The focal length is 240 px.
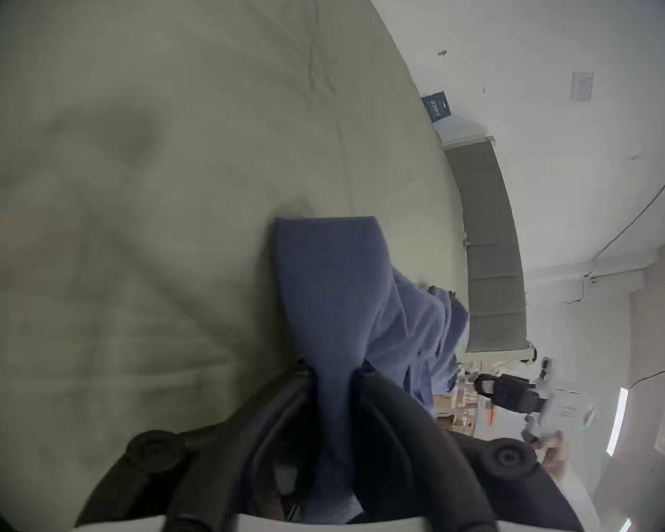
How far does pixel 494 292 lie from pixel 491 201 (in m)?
0.460

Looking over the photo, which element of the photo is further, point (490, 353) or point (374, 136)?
point (490, 353)

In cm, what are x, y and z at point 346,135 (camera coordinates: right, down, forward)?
(1.1, -10.9, 18.2)

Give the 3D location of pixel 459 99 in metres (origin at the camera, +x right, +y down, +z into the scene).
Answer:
(0.658, -0.859, 0.937)

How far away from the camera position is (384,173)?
255 millimetres

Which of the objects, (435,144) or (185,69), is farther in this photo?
(435,144)

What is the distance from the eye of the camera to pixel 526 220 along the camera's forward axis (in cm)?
197.8

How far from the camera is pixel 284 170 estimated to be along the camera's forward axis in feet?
0.387

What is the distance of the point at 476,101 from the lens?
36.24 inches

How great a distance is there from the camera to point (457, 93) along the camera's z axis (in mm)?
904

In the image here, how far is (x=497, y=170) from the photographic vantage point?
1.024 meters

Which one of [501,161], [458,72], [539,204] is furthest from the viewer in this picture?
[539,204]

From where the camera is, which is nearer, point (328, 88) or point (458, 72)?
point (328, 88)

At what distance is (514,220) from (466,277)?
0.388 metres

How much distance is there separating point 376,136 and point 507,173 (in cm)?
179.7

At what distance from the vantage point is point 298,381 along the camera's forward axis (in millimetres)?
87

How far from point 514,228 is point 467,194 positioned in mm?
298

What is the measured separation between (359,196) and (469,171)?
1.246m

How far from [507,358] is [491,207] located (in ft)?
2.359

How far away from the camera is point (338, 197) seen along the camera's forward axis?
0.163 metres

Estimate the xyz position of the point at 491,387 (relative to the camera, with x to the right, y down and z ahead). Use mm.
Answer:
(253, 197, 301)

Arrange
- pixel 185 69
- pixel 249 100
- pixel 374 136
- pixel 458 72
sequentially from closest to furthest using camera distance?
pixel 185 69 < pixel 249 100 < pixel 374 136 < pixel 458 72

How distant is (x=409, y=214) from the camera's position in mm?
330
